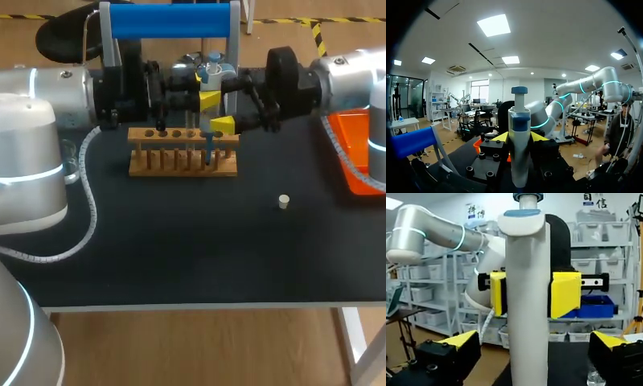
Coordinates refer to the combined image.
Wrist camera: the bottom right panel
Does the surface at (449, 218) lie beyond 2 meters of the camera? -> Yes.
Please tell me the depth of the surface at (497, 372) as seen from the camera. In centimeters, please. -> 162.6 centimeters.
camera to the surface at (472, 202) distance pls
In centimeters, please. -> 265.8 centimeters.
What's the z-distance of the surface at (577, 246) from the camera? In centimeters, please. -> 163.9 centimeters.
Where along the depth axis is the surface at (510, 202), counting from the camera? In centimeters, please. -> 240.7 centimeters.
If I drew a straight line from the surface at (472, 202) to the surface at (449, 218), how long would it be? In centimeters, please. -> 60.2 centimeters.
